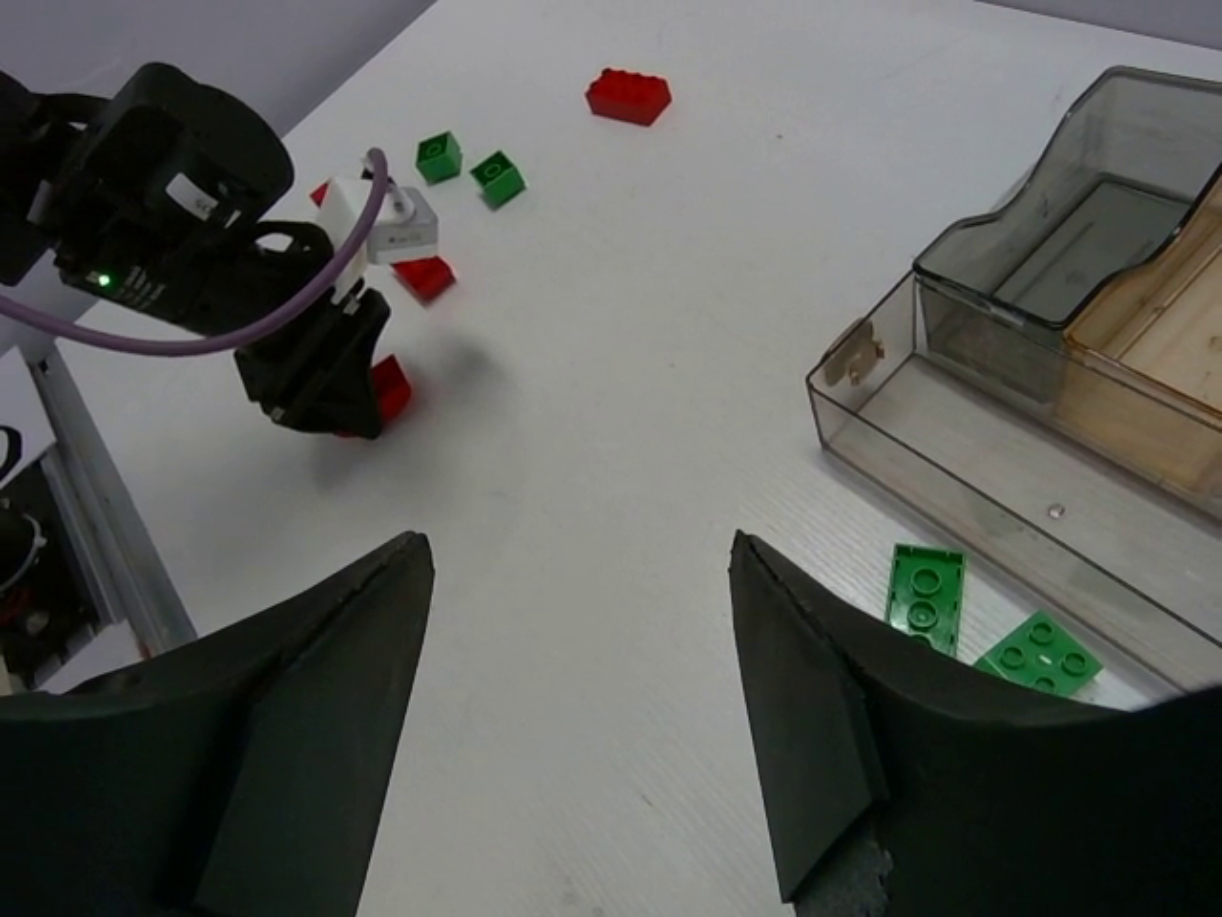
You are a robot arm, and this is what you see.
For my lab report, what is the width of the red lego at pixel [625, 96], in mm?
37 millimetres
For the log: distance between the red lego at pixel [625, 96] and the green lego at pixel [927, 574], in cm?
43.9 centimetres
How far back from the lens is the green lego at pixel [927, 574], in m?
0.352 metres
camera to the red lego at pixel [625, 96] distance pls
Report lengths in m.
0.588 metres
